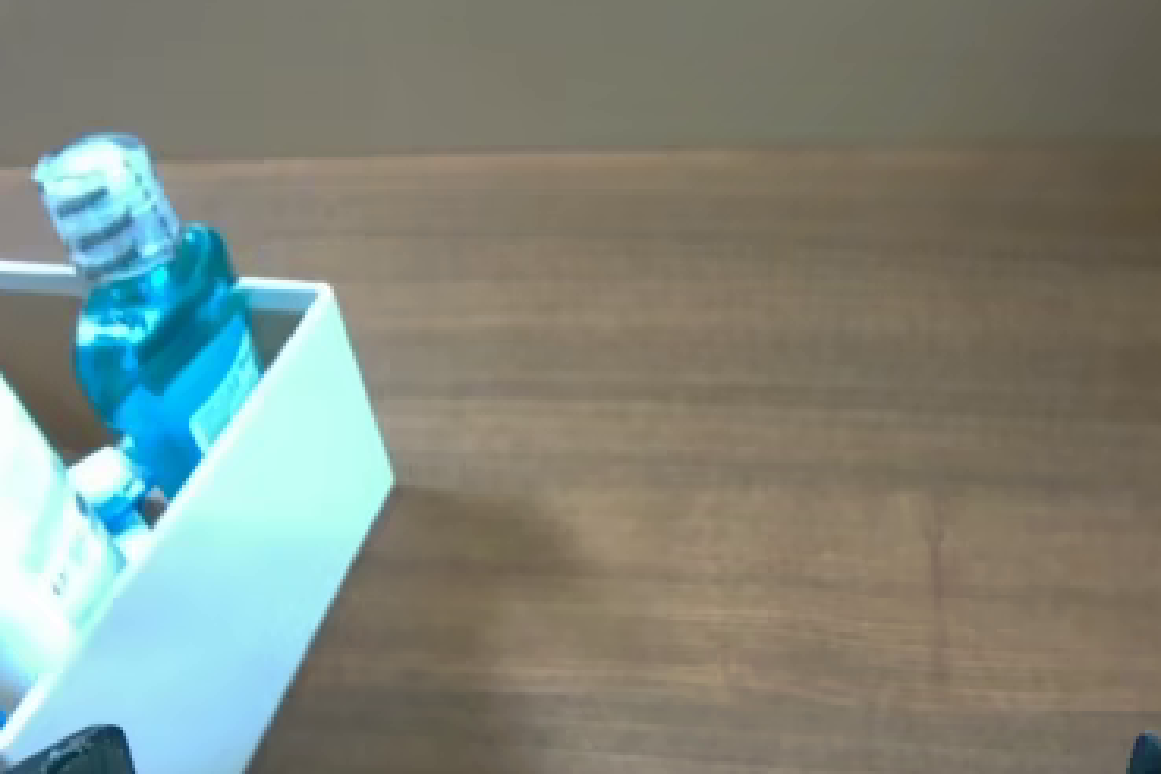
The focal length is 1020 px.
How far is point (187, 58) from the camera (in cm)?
61.9
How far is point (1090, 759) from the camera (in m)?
0.33
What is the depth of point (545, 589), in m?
0.39
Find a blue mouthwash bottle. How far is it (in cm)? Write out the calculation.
Location: (168, 366)
Edges: (75, 328), (238, 291)
Apparent span = √((238 − 75)² + (328 − 291)²) = 167 px
Real span ≈ 5.2 cm
Depth = focal length × real span / apparent span = 1020 × 5.2 / 167 = 31.8 cm
